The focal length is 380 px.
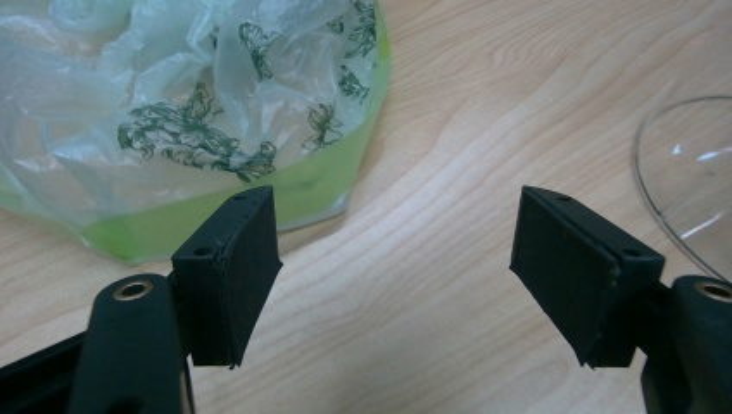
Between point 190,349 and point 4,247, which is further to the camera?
point 4,247

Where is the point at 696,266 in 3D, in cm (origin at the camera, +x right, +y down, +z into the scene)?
(14.2, 2.5, 16.0)

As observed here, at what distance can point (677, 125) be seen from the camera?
205mm

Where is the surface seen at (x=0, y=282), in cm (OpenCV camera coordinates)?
(-15.6, 3.2, 15.9)

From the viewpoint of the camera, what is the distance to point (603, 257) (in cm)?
7.2

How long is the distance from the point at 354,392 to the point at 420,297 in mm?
44

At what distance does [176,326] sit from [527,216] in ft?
0.279

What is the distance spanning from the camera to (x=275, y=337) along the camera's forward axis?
146mm

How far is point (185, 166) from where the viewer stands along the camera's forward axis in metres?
0.135

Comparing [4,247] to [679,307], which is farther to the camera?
[4,247]

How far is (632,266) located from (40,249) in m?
0.220

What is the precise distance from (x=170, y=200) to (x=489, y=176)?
0.144 metres

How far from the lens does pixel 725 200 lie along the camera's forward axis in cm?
17.8

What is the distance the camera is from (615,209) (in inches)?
6.93

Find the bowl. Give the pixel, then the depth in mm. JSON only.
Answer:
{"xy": [689, 181], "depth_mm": 184}

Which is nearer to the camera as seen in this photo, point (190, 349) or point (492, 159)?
point (190, 349)

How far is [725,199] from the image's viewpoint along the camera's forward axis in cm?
17.9

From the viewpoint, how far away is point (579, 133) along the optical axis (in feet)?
0.665
